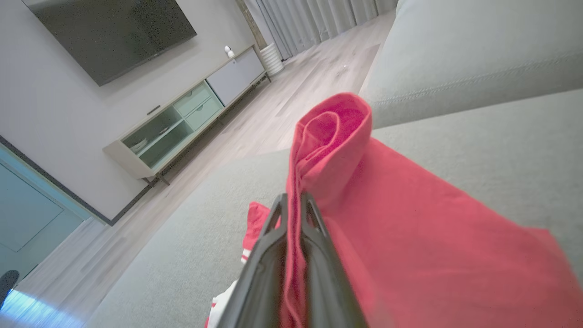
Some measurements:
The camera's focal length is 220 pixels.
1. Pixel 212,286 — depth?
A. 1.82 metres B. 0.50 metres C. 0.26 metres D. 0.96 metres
C.
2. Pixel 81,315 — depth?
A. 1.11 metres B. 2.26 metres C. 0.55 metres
A.
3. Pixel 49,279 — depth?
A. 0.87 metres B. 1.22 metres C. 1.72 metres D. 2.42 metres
C.
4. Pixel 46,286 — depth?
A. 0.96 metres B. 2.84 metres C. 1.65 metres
C.
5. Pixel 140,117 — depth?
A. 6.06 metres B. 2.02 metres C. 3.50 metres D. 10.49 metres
B.
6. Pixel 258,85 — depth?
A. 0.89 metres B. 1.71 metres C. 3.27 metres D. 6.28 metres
C.
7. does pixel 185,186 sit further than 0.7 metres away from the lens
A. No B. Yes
B.
